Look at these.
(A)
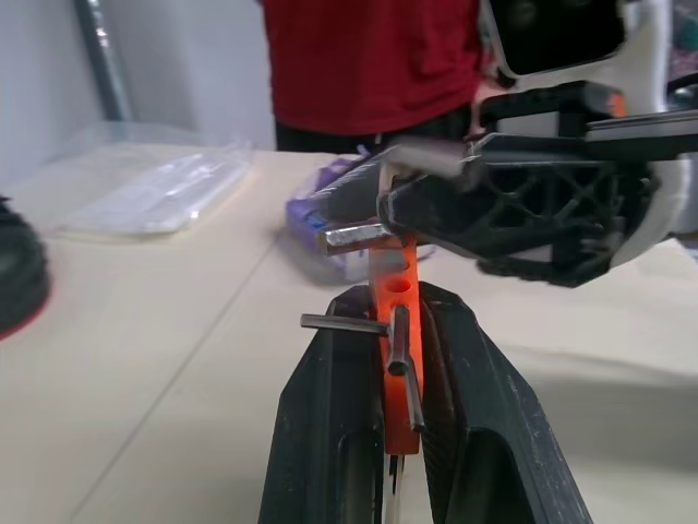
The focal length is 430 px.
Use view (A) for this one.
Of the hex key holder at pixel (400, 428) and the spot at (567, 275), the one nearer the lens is the hex key holder at pixel (400, 428).
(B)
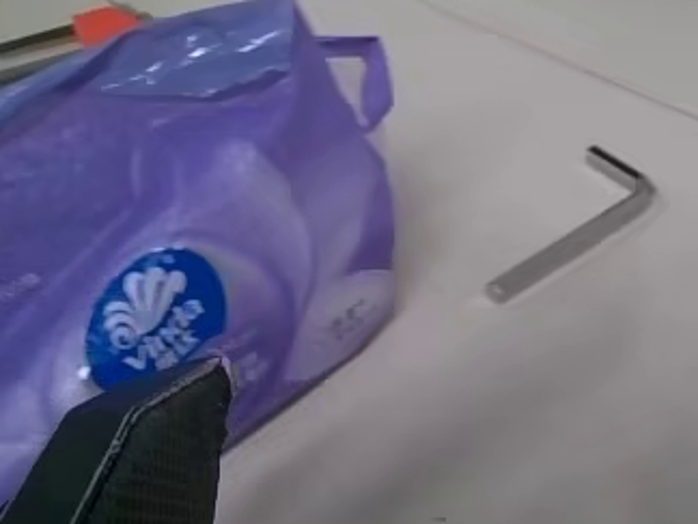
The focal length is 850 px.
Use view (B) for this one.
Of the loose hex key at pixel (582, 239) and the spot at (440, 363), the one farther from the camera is the loose hex key at pixel (582, 239).
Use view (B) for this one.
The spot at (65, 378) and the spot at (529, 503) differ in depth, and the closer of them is the spot at (65, 378).
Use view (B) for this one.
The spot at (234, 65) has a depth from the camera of 17.8 cm.
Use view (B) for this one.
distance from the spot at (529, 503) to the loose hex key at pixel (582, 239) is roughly 9.6 cm
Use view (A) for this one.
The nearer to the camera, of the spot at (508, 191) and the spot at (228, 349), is the spot at (508, 191).
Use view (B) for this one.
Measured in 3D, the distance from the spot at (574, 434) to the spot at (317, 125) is 9.0 cm.
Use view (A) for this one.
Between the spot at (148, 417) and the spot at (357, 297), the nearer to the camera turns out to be the spot at (357, 297).
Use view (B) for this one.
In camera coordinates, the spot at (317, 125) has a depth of 18.4 cm.
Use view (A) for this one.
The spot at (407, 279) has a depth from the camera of 8.1 cm.
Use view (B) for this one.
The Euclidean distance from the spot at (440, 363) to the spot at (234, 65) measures 8.6 cm.
